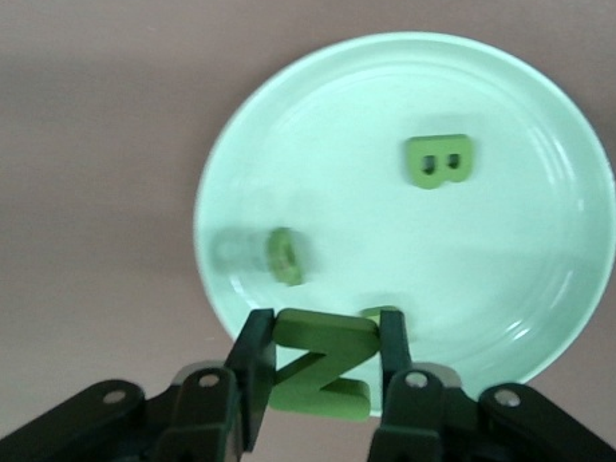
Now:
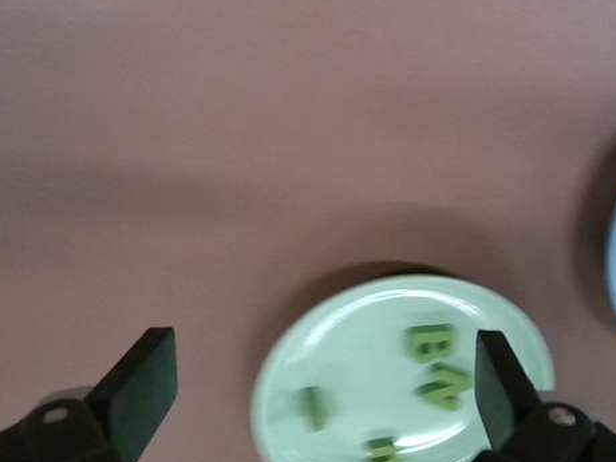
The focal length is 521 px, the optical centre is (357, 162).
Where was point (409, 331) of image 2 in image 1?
[407, 143]
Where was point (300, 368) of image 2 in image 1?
[262, 200]
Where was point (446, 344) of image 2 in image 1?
[460, 160]
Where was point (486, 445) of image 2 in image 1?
[530, 319]
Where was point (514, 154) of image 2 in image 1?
out of view
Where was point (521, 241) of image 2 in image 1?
[566, 3]
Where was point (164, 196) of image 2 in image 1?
out of view
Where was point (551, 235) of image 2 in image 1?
out of view
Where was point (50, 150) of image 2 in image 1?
out of view
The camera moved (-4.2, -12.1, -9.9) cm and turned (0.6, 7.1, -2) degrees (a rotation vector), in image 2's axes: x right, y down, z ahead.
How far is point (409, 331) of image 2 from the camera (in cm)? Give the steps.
Same point in image 1: (407, 143)
Lens distortion: small
Without the rotation = (407, 143) rotated by (-0.6, -7.1, 2) degrees = (343, 149)
Shift in y = 149 - 331 = -182 px
Pixels from centre = 149 - 162 = -13 px
Depth = (focal length * move down - pixels from centre * move ahead) / shift = (521 * (-12.1) - (-13) * (-9.9)) / (-182) = (-6304.1 - 128.7) / (-182) = -6432.8 / (-182) = 35.3 cm
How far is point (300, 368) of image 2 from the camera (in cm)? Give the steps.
Same point in image 1: (262, 200)
Lens distortion: small
Without the rotation = (262, 200) rotated by (-0.6, -7.1, 2) degrees = (192, 202)
Shift in y = 202 - 368 = -166 px
Pixels from centre = 202 - 162 = 40 px
Depth = (focal length * move down - pixels from centre * move ahead) / shift = (521 * (-12.1) - 40 * (-9.9)) / (-166) = (-6304.1 - (-396)) / (-166) = -5908.1 / (-166) = 35.6 cm
